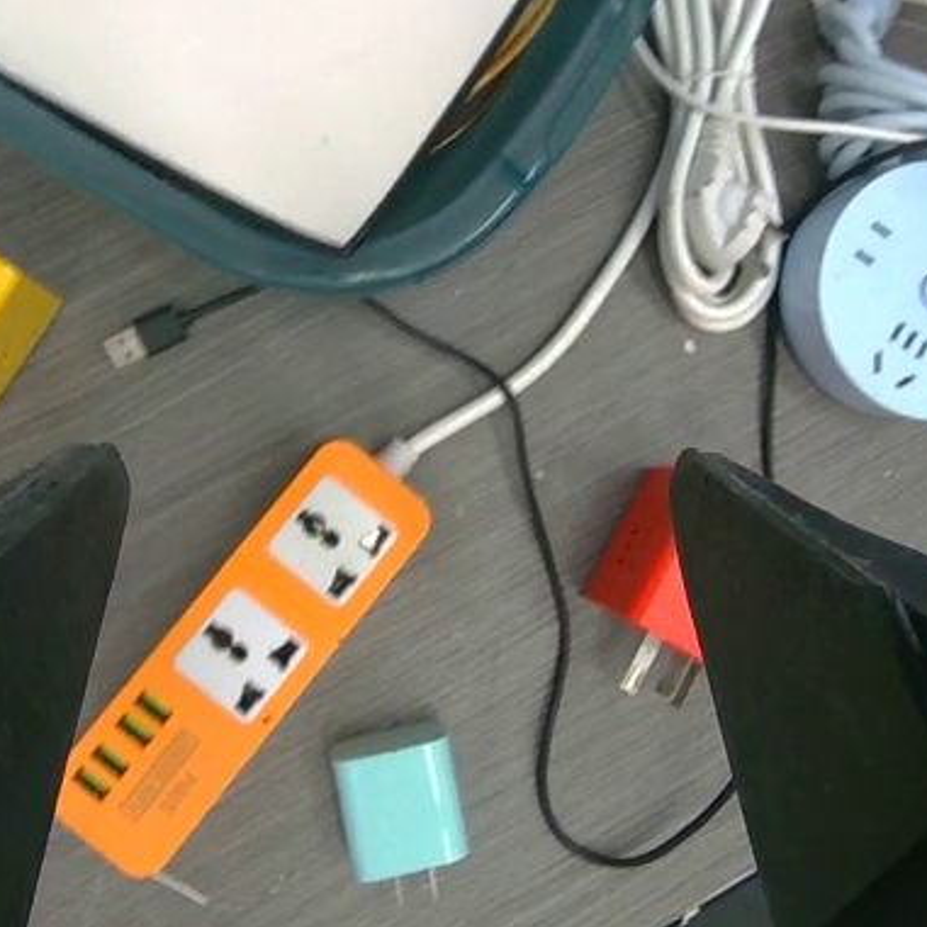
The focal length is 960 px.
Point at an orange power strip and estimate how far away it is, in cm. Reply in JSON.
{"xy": [246, 650], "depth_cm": 32.4}
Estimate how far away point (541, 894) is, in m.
0.354
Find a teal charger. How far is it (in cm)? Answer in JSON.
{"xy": [402, 806], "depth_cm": 32.7}
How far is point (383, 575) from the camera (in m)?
0.333
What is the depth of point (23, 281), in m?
0.316
